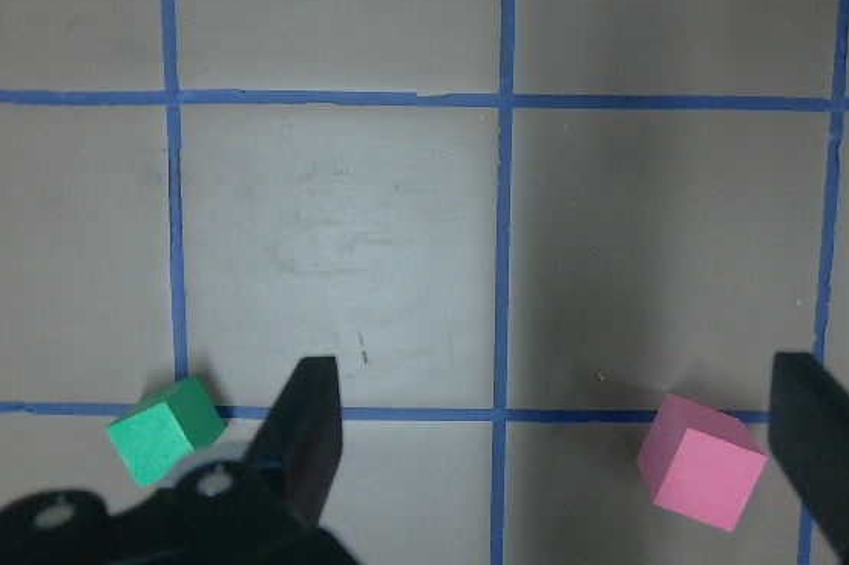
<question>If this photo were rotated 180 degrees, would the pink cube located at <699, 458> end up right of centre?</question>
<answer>No</answer>
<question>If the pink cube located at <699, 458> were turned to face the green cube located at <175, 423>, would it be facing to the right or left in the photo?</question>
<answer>Left</answer>
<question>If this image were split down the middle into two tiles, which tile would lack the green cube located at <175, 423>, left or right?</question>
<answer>Right</answer>
